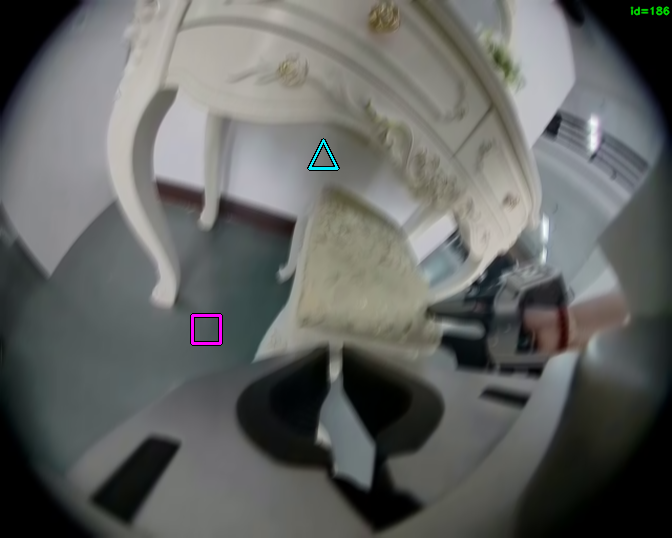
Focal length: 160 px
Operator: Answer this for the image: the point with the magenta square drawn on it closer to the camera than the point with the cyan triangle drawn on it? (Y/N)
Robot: Y
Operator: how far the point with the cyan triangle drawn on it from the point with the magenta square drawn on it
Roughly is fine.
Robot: 30 inches
